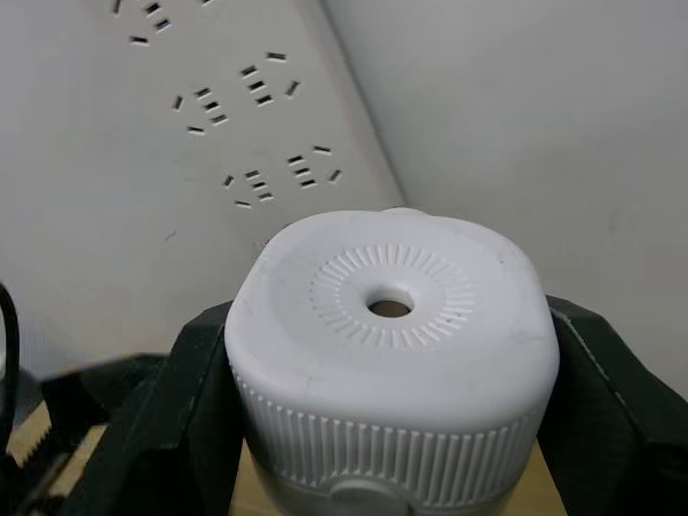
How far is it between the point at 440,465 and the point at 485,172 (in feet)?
0.600

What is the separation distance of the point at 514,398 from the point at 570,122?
0.171 meters

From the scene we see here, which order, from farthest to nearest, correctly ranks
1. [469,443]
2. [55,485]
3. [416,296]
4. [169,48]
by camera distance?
[169,48] → [55,485] → [416,296] → [469,443]

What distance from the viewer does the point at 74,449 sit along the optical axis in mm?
158

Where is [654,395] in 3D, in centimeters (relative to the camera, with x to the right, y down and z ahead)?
(4.3, 1.9, 6.1)

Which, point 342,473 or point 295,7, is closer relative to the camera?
point 342,473

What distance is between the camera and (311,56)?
0.186 meters

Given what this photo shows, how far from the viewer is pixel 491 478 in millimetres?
65

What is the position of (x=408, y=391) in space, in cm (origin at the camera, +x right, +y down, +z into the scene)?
(0.9, 1.8, 6.0)

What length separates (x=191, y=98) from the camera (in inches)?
8.49

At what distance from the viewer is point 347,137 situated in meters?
0.206

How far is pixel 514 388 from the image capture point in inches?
2.42

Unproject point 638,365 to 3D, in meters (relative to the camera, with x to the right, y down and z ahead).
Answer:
(0.044, 0.016, 0.065)

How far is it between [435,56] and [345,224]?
0.423 feet

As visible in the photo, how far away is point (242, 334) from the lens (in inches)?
2.70

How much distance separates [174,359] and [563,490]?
0.067 metres

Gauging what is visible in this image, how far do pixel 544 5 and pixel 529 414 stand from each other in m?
0.167

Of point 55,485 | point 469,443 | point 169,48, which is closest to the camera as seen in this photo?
point 469,443

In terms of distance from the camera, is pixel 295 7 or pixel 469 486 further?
pixel 295 7

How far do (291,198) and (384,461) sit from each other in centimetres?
18.8

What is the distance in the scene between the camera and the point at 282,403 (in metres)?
0.062

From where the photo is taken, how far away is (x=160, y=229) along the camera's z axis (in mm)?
352

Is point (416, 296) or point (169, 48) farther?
point (169, 48)
